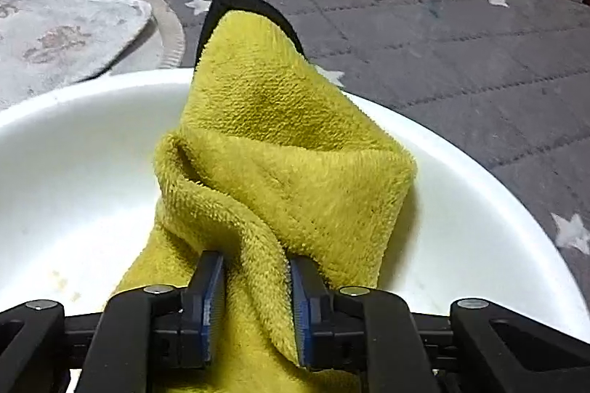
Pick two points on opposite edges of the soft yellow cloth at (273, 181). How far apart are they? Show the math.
Real size ≈ 7.2 cm
Opposite edges: (155, 154), (400, 211)
Apparent size = √((400 − 155)² + (211 − 154)²) = 252 px
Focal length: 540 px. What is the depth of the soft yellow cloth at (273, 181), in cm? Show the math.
Distance from the camera = focal length × real size / apparent size = 540 × 7.2 / 252 = 15.4 cm
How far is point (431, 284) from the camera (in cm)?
17.5
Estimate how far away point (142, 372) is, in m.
0.068
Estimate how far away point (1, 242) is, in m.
0.177
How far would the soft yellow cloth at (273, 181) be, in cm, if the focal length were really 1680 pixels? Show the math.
Distance from the camera = focal length × real size / apparent size = 1680 × 7.2 / 252 = 48.0 cm
